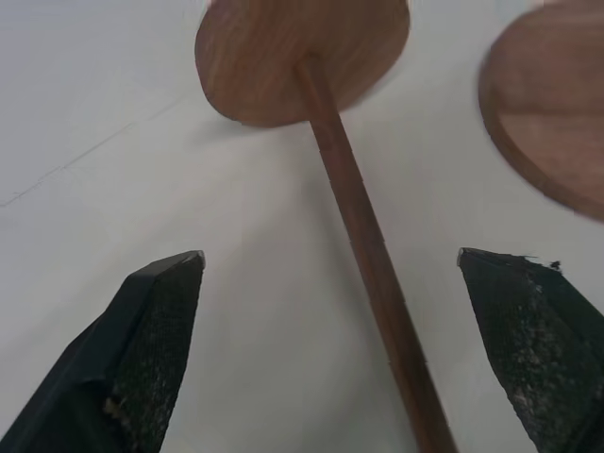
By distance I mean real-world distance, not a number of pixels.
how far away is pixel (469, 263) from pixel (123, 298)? 8.4 cm
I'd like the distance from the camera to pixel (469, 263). 9.9 cm
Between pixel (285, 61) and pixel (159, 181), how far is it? 8.9 cm
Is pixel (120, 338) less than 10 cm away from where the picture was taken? Yep
